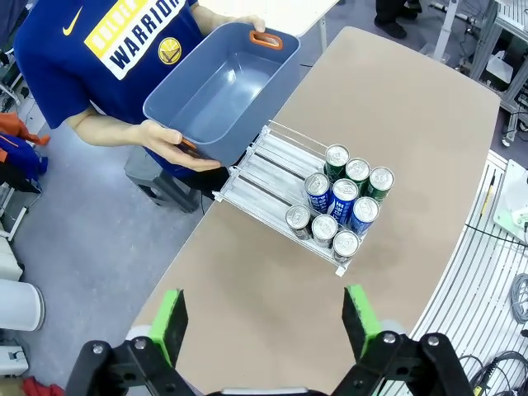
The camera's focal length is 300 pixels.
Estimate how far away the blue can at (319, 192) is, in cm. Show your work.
Actual span ≈ 4.5 cm
Edge pixels: (308, 195), (330, 191)
Span in the image = √((330 - 308)² + (195 - 191)²) = 22 px
Depth = focal length × actual span / span in the image = 300 × 4.5 / 22 = 61.4 cm
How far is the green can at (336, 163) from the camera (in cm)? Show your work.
Actual span ≈ 4.3 cm
Edge pixels: (325, 163), (346, 164)
Span in the image = √((346 - 325)² + (164 - 163)²) = 21 px
Depth = focal length × actual span / span in the image = 300 × 4.3 / 21 = 61.4 cm
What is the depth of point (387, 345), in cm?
9.2
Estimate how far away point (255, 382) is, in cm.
61.8
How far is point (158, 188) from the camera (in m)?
1.486
